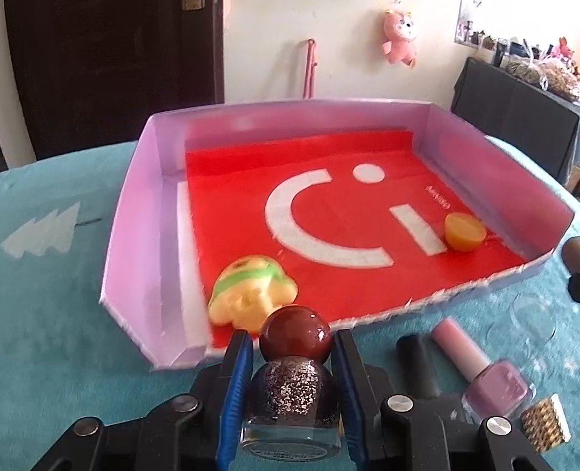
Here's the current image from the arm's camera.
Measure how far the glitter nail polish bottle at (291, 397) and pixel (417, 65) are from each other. 1.496 m
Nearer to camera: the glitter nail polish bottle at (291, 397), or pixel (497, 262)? The glitter nail polish bottle at (291, 397)
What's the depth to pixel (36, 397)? 0.135 m
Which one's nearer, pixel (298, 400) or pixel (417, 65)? Pixel (298, 400)
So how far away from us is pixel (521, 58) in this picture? 1.059 m
